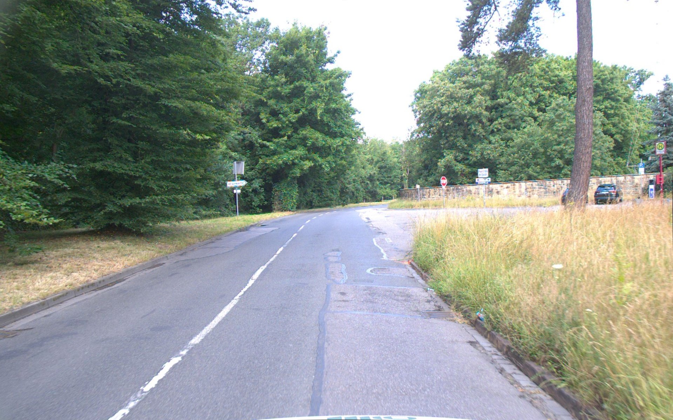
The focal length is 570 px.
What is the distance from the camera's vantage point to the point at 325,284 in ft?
32.7

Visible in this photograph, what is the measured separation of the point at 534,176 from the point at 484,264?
6249 cm

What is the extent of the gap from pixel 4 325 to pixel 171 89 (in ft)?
37.8

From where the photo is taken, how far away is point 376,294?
9.08 meters

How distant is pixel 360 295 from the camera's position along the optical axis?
8962 mm

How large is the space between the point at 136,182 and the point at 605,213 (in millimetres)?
17174

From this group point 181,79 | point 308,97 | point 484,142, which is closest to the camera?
point 181,79

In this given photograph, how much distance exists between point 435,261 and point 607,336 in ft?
21.2

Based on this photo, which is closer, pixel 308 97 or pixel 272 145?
pixel 272 145

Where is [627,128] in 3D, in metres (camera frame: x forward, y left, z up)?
(78.84, -39.84, 10.42)

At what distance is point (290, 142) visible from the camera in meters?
55.2

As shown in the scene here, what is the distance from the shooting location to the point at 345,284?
9915 millimetres

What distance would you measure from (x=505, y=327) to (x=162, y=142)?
19100 mm

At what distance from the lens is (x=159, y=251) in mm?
17069

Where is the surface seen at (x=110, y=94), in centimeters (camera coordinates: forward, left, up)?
(1969, 807, 372)

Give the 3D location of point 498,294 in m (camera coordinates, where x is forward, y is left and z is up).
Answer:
(6.69, -1.86, -0.99)

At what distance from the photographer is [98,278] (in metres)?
11.8

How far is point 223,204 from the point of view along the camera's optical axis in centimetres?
5111

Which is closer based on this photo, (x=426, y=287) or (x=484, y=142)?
(x=426, y=287)

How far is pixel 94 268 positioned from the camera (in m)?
12.6

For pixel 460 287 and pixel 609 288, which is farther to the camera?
pixel 460 287

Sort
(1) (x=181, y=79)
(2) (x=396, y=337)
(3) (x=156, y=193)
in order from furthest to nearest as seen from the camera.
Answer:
(3) (x=156, y=193), (1) (x=181, y=79), (2) (x=396, y=337)

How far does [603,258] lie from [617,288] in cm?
121
